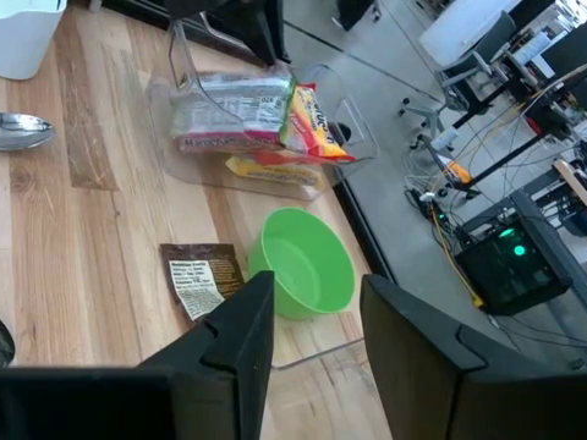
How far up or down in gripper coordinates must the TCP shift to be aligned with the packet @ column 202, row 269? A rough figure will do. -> down: 12 centimeters
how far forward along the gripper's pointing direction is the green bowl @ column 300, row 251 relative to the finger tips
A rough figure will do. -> 32 centimeters
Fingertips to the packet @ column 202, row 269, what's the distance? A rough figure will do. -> 27 centimeters
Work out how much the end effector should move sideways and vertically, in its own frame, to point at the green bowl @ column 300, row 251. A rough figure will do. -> right: 1 centimeter; down: 14 centimeters
